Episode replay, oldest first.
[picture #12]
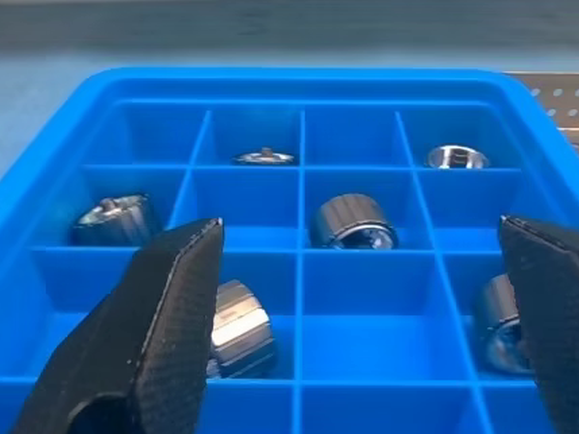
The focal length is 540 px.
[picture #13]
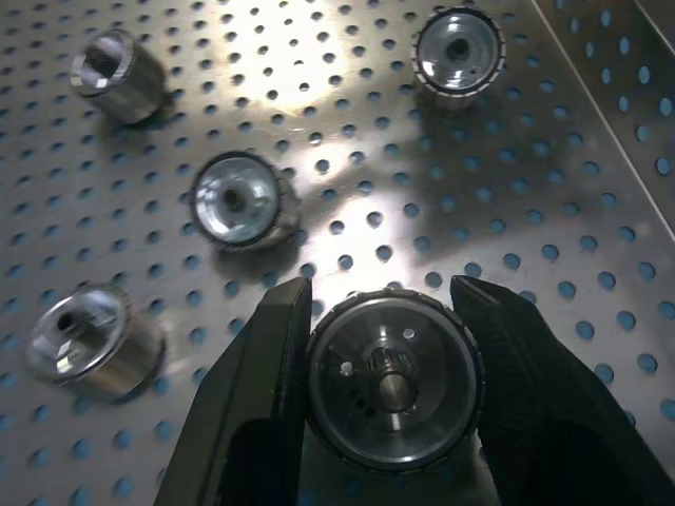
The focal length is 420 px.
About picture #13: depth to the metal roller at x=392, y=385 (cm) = 8
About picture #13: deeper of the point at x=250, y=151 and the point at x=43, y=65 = point at x=43, y=65
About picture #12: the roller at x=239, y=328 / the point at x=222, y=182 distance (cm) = 9
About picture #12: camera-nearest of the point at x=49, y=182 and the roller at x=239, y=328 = roller at x=239, y=328
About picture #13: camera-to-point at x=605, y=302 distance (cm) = 14
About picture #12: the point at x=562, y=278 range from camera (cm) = 8
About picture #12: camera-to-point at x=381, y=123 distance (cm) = 28
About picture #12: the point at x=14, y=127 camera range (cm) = 36
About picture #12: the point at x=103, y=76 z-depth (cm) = 28
